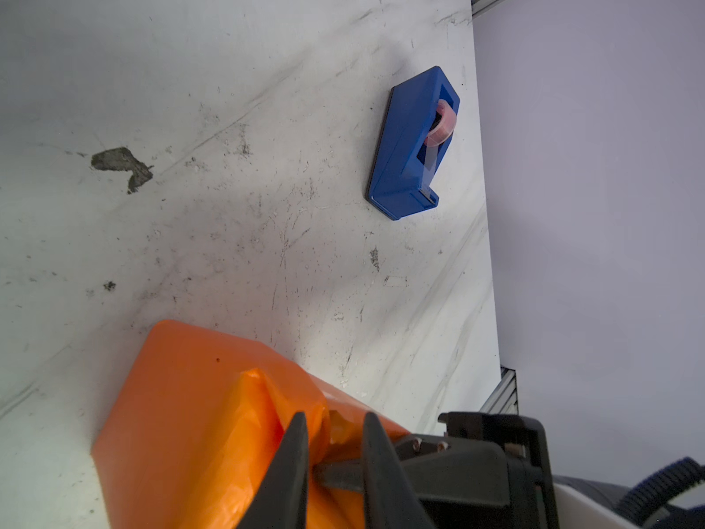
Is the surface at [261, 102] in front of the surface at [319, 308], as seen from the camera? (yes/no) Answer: yes
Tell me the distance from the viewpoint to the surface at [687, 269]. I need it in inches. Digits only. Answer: 19.9
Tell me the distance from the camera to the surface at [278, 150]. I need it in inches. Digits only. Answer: 10.6
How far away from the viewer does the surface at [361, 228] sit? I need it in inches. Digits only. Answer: 13.7
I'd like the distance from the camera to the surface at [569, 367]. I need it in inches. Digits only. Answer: 25.2
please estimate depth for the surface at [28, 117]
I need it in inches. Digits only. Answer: 6.1
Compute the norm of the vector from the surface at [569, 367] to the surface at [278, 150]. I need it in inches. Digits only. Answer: 27.8
